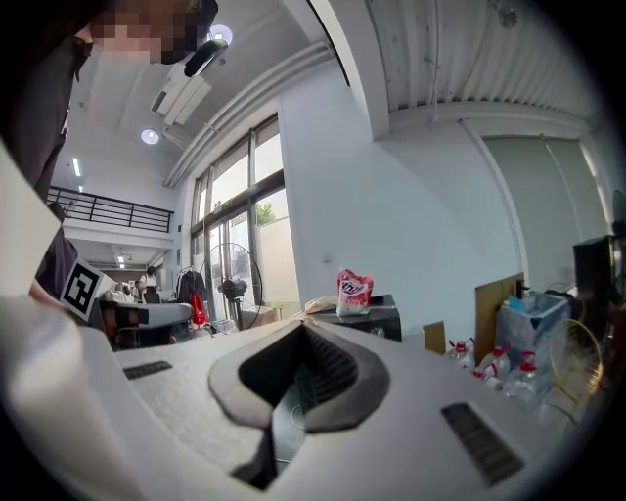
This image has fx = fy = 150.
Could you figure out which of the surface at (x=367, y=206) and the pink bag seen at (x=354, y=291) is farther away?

the surface at (x=367, y=206)

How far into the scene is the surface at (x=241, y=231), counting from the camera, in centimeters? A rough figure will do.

258 cm

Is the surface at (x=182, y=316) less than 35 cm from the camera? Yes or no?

yes

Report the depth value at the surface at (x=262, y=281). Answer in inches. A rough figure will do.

90 in

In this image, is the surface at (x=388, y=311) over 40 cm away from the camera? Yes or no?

yes

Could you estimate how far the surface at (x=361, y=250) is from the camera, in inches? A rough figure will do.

53 in

